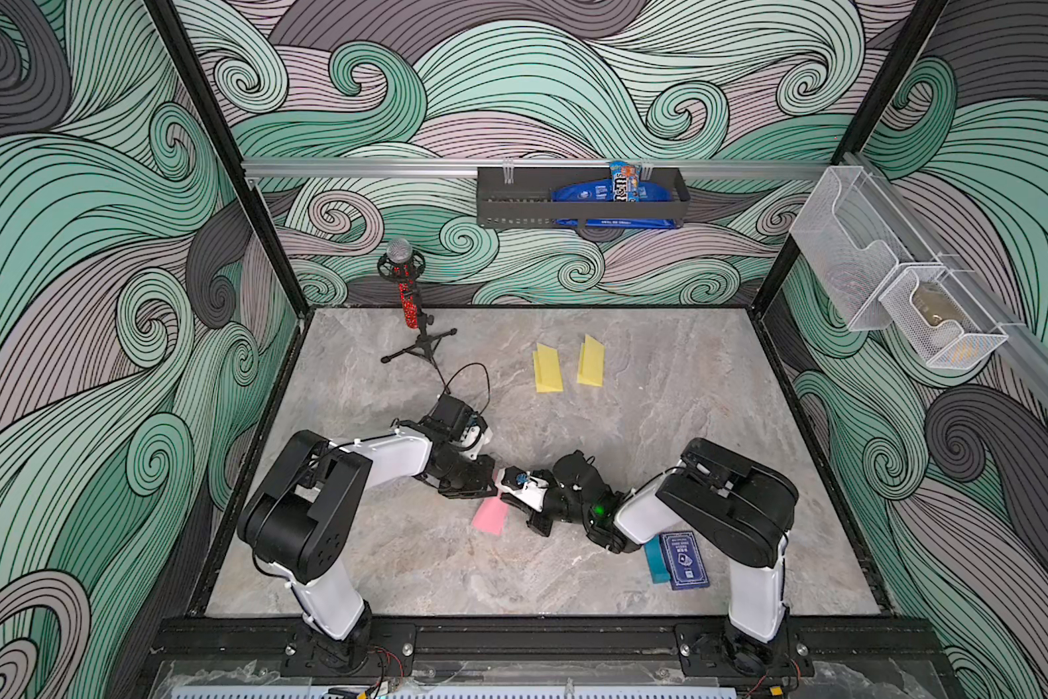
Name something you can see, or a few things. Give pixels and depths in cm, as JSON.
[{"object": "black tripod mic stand", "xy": [407, 265], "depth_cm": 97.9}, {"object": "dark blue card deck", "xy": [682, 555], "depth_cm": 82.3}, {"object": "black base rail", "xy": [170, 646], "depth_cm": 76.0}]
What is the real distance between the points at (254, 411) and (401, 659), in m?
0.612
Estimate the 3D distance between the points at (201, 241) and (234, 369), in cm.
25.8
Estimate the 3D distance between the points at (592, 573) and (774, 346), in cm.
76.8
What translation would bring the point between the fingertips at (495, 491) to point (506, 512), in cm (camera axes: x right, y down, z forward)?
2.2, 3.1, -2.8
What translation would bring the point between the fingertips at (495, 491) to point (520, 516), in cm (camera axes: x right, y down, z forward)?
4.6, 3.8, -2.7
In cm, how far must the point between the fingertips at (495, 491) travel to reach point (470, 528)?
8.0
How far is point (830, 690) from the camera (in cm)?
71.6
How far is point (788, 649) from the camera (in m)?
0.744
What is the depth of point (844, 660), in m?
0.740
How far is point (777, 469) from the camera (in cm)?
94.5
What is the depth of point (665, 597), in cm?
80.2
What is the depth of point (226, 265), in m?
0.962
